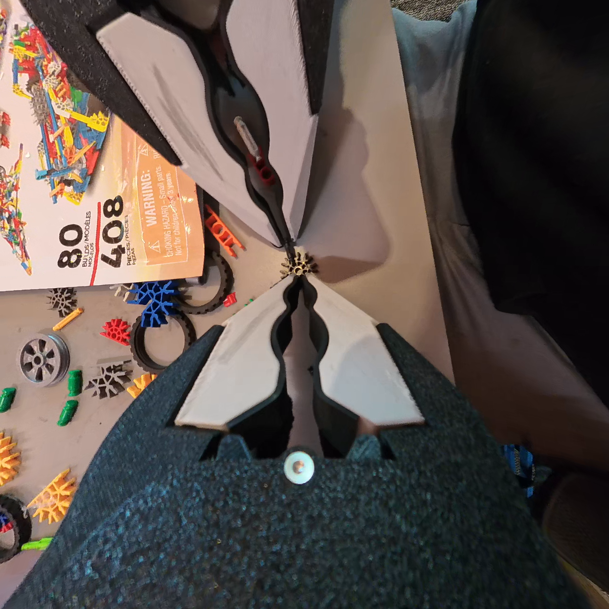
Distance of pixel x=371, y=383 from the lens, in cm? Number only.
7.3
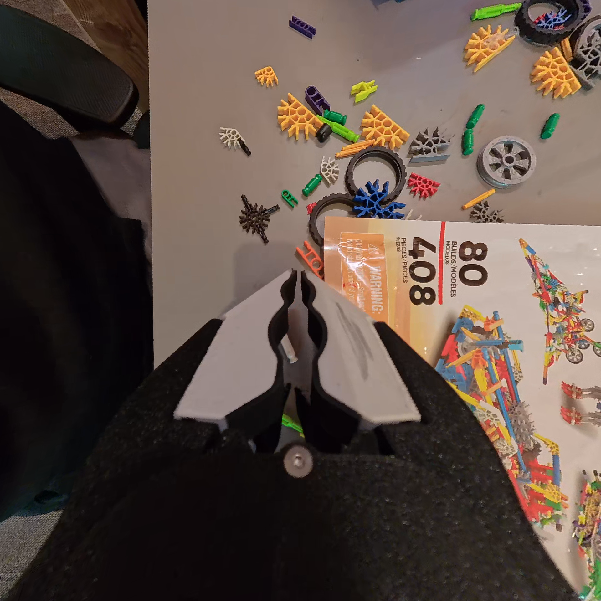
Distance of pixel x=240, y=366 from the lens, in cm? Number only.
7.7
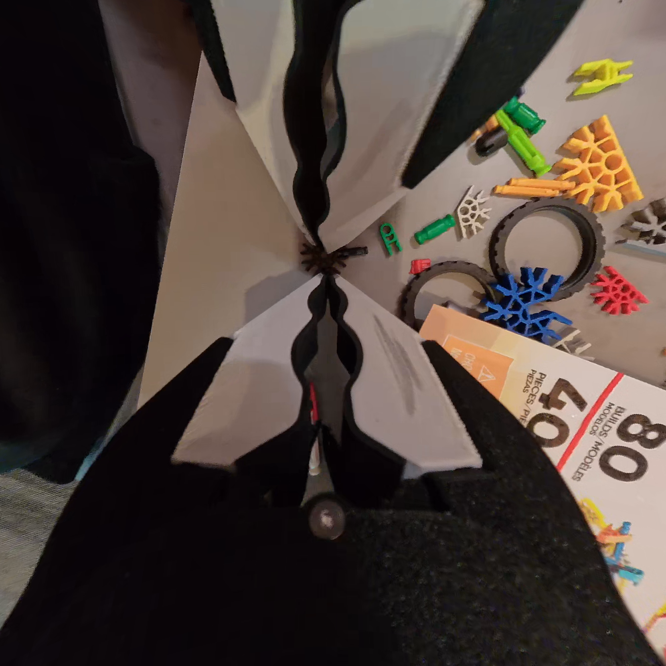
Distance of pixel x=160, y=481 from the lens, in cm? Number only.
6.2
